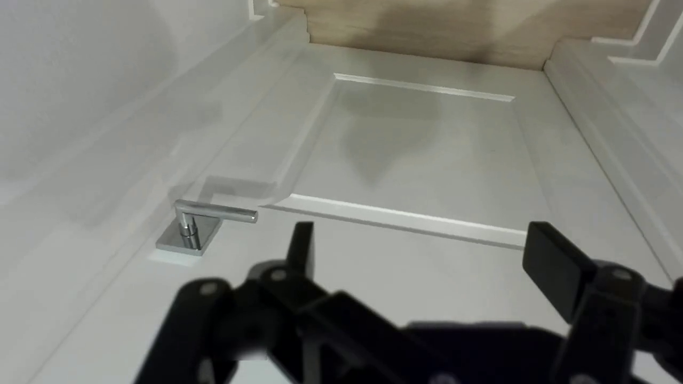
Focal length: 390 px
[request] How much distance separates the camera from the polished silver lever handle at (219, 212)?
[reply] Estimated at 52.1 centimeters.
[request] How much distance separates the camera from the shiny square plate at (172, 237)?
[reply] Estimated at 55.6 centimeters.
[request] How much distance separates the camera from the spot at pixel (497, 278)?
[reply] Estimated at 55.0 centimeters.
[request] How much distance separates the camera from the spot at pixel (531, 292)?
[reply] Estimated at 53.5 centimeters.
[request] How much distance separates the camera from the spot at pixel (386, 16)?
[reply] Estimated at 115.0 centimeters.
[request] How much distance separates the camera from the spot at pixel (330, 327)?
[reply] Estimated at 8.6 centimeters.
